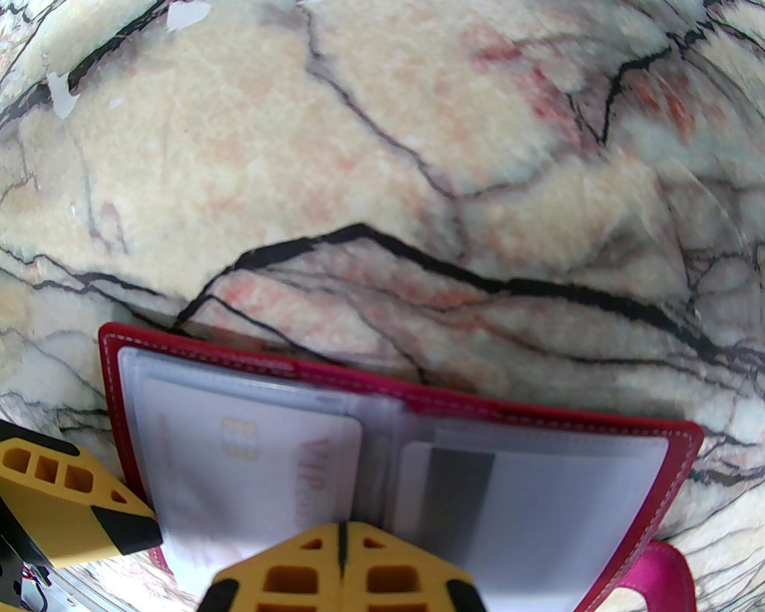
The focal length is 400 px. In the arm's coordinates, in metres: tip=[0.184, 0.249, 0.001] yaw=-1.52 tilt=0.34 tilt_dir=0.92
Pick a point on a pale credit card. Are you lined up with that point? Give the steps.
Pale credit card: at (263, 461)
Spot straight below the gripper: (354, 508)
Error right in the picture ≈ -0.020 m
Error up in the picture ≈ 0.015 m
Picture right, in the arm's axes = (cos(yaw), sin(yaw)) = (cos(-1.52), sin(-1.52)) = (0.051, -0.999)
Picture up, in the arm's axes = (-sin(yaw), cos(yaw)) = (0.999, 0.051)
Move = error right × picture right + error up × picture up = -0.020 × (0.051, -0.999) + 0.015 × (0.999, 0.051) = (0.014, 0.021) m
Goal = tip + move = (0.184, 0.249) + (0.014, 0.021) = (0.198, 0.270) m
Distance to move = √(0.014² + 0.021²) = 0.025 m
Lined up (within 0.02 m)? 0.025 ≥ 0.02, so no
